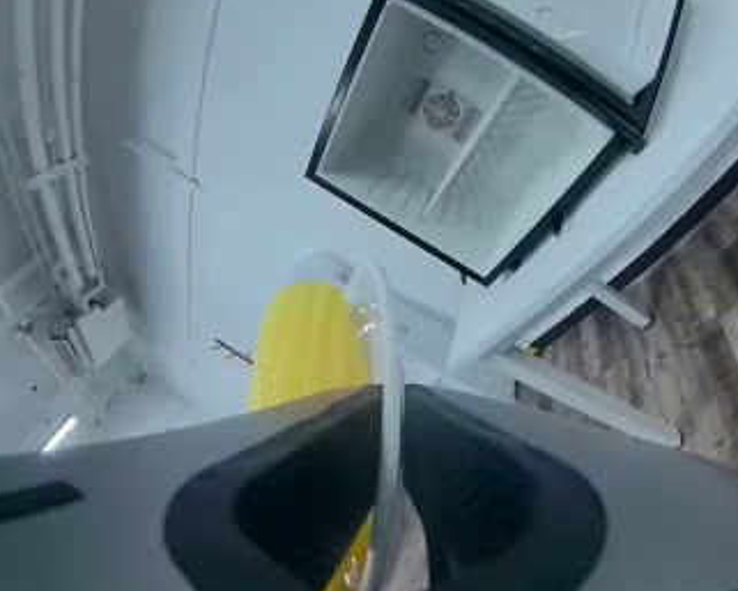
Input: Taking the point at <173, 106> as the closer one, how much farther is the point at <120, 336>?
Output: Estimated 6.2 ft.
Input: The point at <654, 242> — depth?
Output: About 3.6 ft from the camera.
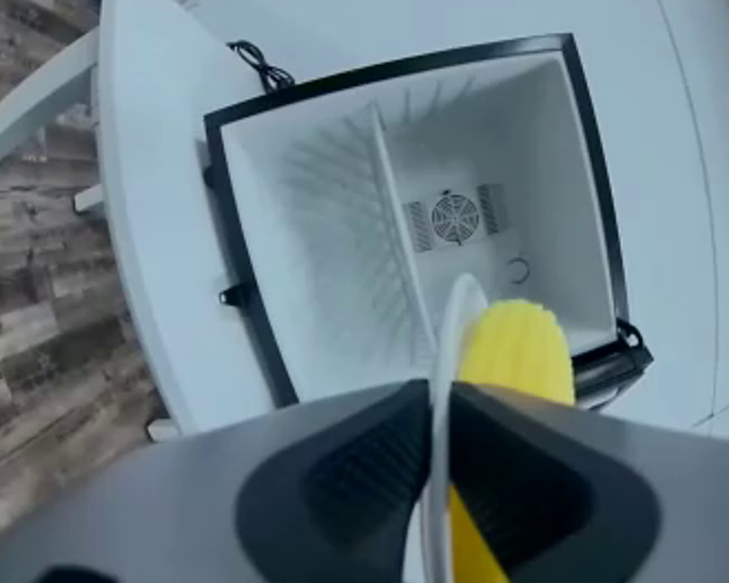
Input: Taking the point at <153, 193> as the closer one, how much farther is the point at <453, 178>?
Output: Estimated 0.7 ft.
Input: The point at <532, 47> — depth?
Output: About 0.9 ft from the camera.
